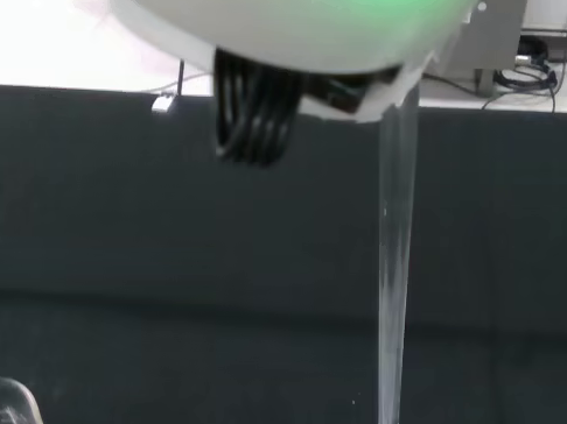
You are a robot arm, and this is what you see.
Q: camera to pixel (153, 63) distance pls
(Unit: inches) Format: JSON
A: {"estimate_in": 90}
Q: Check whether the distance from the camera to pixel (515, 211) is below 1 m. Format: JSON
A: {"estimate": true}
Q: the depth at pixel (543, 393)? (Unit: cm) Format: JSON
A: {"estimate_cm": 50}
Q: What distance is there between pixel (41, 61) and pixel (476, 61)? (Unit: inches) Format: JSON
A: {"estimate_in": 54}
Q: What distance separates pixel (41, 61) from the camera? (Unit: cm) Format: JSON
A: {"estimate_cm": 230}
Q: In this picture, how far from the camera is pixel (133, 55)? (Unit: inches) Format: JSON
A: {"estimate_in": 92}
